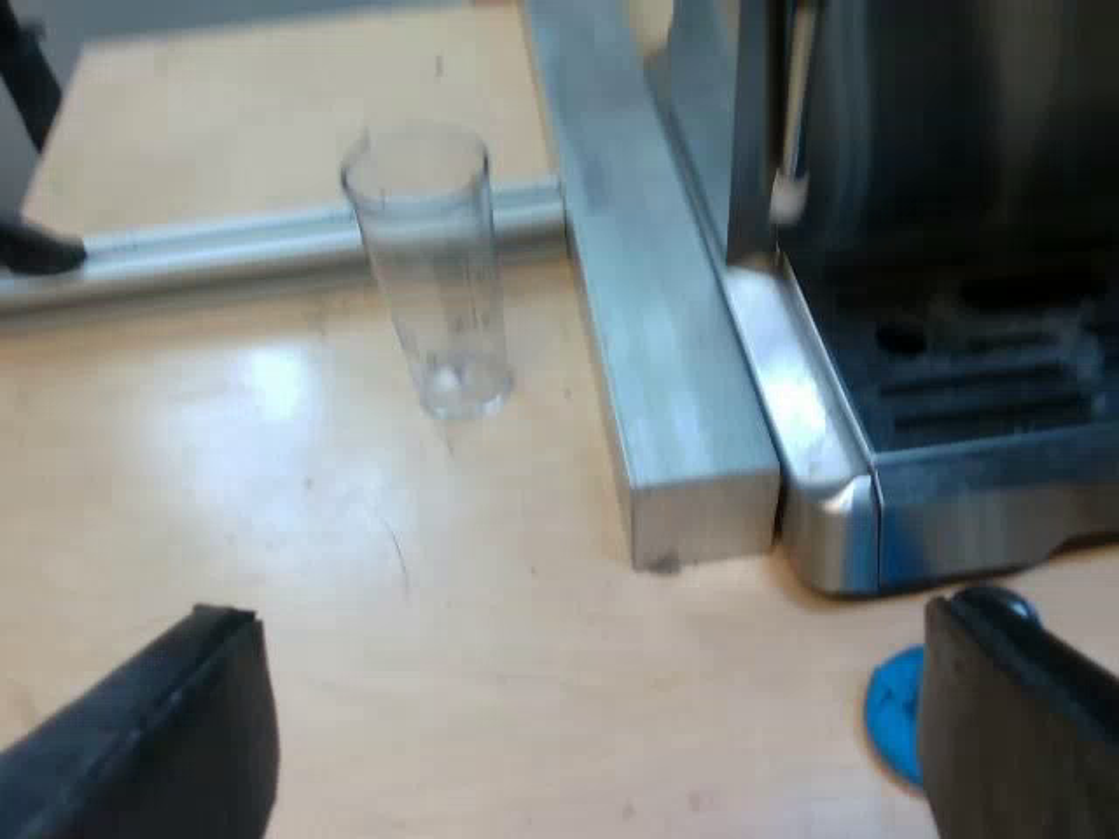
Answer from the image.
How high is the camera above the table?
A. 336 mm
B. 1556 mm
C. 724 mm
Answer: A
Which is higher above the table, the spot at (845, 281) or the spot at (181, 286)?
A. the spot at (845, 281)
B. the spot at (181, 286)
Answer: A
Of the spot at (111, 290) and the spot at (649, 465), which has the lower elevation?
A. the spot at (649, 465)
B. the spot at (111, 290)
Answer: B
